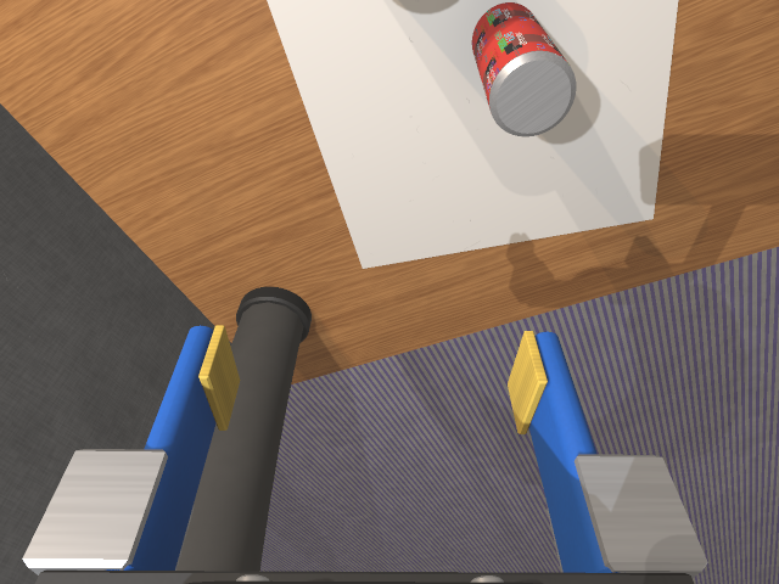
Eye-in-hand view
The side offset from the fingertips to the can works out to 8.4 cm to the right.
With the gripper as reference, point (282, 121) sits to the left.
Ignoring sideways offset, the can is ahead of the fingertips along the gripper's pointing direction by 22.5 cm.
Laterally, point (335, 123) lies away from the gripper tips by 4.4 cm to the left.
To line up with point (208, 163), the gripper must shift left.
